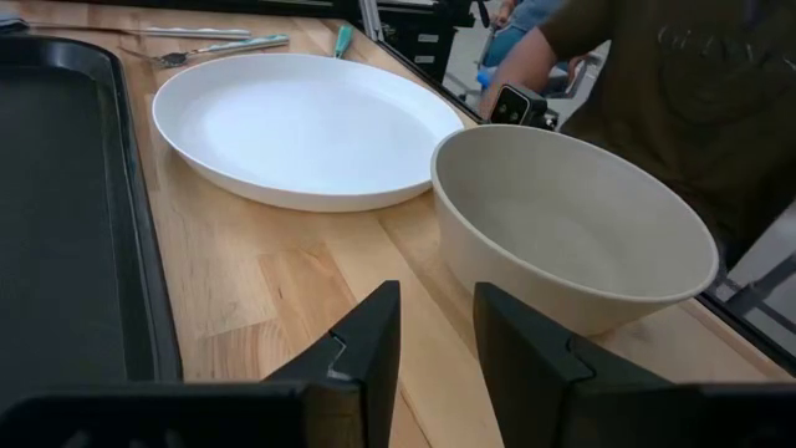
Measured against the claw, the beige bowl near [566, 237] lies right.
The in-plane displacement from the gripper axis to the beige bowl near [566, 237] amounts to 11.6 cm right and 5.7 cm down.
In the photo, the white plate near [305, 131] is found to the left of the gripper.
